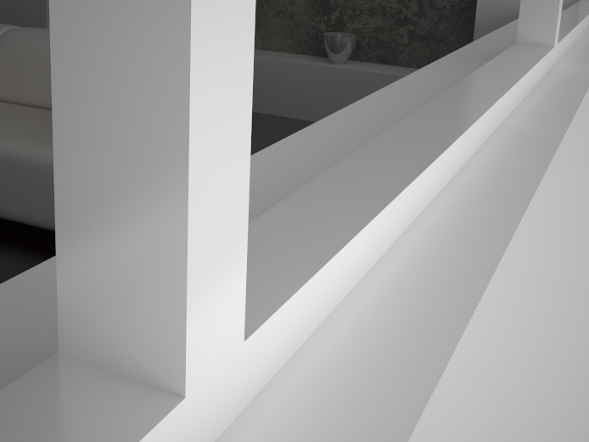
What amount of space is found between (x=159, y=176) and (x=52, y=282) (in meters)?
0.37

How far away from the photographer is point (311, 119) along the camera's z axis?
4.92 meters

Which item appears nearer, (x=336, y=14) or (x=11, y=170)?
(x=11, y=170)

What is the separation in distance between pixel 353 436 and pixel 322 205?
325mm

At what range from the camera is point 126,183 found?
0.49 metres

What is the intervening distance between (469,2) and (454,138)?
365cm

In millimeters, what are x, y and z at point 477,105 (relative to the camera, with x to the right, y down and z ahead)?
(342, -214, 1387)

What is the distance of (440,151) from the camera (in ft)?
3.58

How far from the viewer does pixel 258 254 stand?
0.73m

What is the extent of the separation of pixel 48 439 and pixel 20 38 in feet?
11.1

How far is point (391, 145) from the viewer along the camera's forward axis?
111cm

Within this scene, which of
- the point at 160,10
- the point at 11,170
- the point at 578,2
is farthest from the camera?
the point at 578,2

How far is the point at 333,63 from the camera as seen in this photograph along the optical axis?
4815 mm

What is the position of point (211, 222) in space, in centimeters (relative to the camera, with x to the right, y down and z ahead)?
(-6, 0, 50)

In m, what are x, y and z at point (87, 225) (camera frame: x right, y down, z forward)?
(-0.14, 0.00, 0.51)

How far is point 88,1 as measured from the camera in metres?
0.45

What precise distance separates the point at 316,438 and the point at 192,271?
18 centimetres

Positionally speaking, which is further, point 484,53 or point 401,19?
point 401,19

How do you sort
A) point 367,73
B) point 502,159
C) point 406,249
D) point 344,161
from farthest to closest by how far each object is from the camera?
point 367,73 → point 502,159 → point 344,161 → point 406,249

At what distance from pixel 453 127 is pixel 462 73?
0.86 metres

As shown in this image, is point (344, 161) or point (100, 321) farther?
point (344, 161)

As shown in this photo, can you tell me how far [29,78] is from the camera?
3447mm

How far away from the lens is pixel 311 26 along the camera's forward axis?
5.00 m
